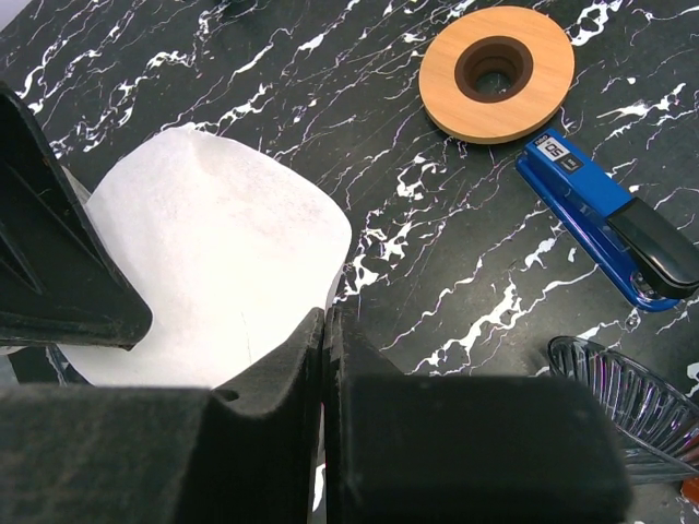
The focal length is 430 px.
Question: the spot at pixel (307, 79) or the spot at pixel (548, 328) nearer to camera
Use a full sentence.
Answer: Weighing the spot at pixel (307, 79) against the spot at pixel (548, 328) for camera distance, the nearer is the spot at pixel (548, 328).

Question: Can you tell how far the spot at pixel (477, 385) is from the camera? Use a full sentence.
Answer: The camera is separated from the spot at pixel (477, 385) by 3 centimeters.

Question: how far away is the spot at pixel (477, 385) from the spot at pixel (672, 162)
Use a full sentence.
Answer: The 3D distance between the spot at pixel (672, 162) and the spot at pixel (477, 385) comes to 38 centimeters.

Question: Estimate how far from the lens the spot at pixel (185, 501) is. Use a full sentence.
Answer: The estimated depth of the spot at pixel (185, 501) from the camera is 3 centimeters.

